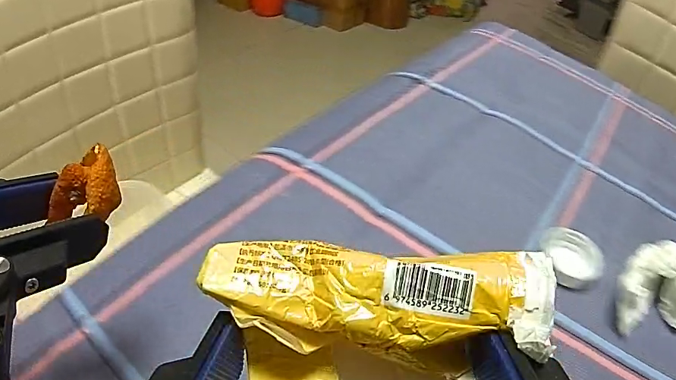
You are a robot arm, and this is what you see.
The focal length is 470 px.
The estimate for the length of the barcode located at x=434, y=289 is 2.0 cm.
To fit around the barcode located at x=434, y=289, the fingers should spread 1.1 cm.
The yellow wrapper located at x=350, y=333 has a depth from the camera of 10.1 cm.
